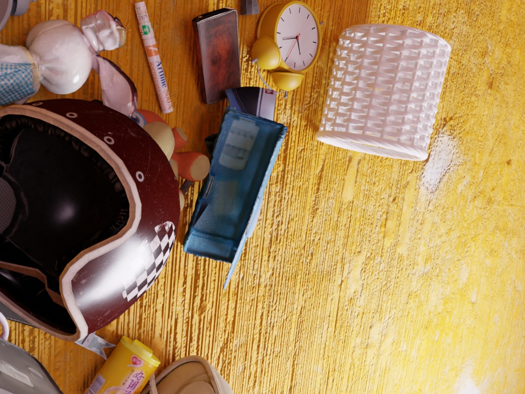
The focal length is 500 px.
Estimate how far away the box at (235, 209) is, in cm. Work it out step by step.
Opposite edges: (277, 122), (223, 289)
True size across the view ≈ 24.3 cm
Size in the image = √((277 − 223)² + (289 − 122)²) = 176 px
Depth = focal length × true size ÷ size in the image = 500 × 24.3 ÷ 176 = 69.0 cm
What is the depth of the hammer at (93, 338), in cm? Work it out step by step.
Opposite edges: (194, 181), (82, 346)
True size across the view ≈ 27.7 cm
Size in the image = √((194 − 82)² + (346 − 181)²) = 199 px
Depth = focal length × true size ÷ size in the image = 500 × 27.7 ÷ 199 = 69.6 cm
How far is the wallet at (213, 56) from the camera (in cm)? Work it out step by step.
Opposite edges: (213, 10), (222, 99)
True size across the view ≈ 12.7 cm
Size in the image = √((222 − 213)² + (99 − 10)²) = 89 px
Depth = focal length × true size ÷ size in the image = 500 × 12.7 ÷ 89 = 71.3 cm
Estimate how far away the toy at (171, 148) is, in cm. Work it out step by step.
Opposite edges: (133, 113), (184, 205)
True size across the view ≈ 13.6 cm
Size in the image = √((184 − 133)² + (205 − 113)²) = 105 px
Depth = focal length × true size ÷ size in the image = 500 × 13.6 ÷ 105 = 64.8 cm
